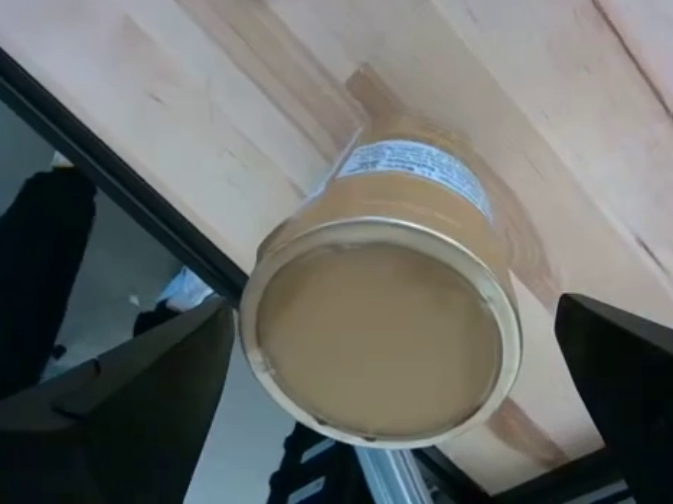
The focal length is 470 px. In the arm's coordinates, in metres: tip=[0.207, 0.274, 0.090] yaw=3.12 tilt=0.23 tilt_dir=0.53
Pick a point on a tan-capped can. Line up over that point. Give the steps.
Tan-capped can: pixel (382, 333)
Spot straight below the gripper: (407, 320)
Offset right in the image ≈ -0.004 m
Offset up in the image ≈ 0.006 m (measured in the arm's xy plane; from this camera angle, the point appears below the landing spot)
Image right, in the arm's axes = (cos(yaw), sin(yaw)) = (cos(3.12), sin(3.12)) = (-1.000, 0.022)
Image up, in the arm's axes = (-sin(yaw), cos(yaw)) = (-0.022, -1.000)
Move = offset right · image right + offset up · image up = -0.004 · (-1.000, 0.022) + 0.006 · (-0.022, -1.000) = (0.004, -0.006) m
Goal = tip + move = (0.207, 0.274) + (0.004, -0.006) = (0.211, 0.268) m
Distance to move = √(0.004² + (-0.006)²) = 0.007 m
Already lined up (within 0.02 m)? 0.007 < 0.02, so yes
